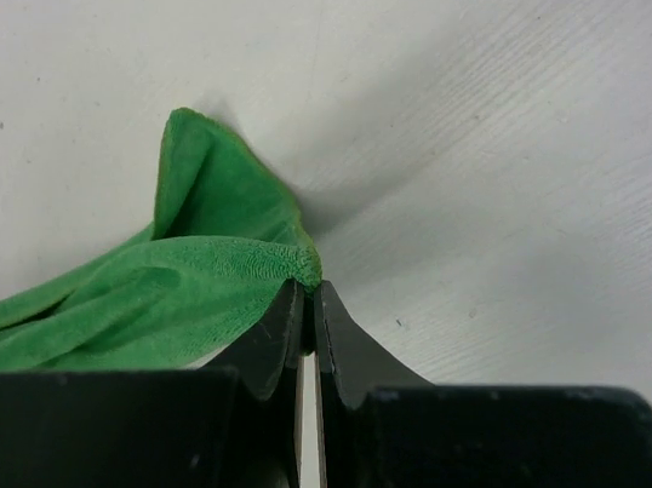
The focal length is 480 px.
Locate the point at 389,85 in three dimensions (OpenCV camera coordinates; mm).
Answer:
(34, -86, 258)

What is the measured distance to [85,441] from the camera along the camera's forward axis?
3.1 cm

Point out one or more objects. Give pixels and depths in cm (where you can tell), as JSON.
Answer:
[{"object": "white counter", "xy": [499, 118], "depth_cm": 23.7}, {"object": "green towel", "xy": [207, 263]}]

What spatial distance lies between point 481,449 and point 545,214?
0.230 meters

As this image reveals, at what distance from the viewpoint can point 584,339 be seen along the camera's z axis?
241 mm

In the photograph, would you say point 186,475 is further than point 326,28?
No

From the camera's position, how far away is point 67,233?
406 mm

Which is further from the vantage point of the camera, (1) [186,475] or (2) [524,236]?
(2) [524,236]

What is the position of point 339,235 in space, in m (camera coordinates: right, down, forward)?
(0.008, -0.005, 0.290)

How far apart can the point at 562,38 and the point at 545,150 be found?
0.052 metres

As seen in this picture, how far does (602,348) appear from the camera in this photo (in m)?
0.238

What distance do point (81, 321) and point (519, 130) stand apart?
0.317 m

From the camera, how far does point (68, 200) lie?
39.7 centimetres

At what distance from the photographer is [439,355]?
27.7 centimetres

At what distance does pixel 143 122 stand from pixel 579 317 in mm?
307

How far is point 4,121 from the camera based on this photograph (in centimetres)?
41.7

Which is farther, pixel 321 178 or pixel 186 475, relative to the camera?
pixel 321 178

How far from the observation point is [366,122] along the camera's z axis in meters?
0.268
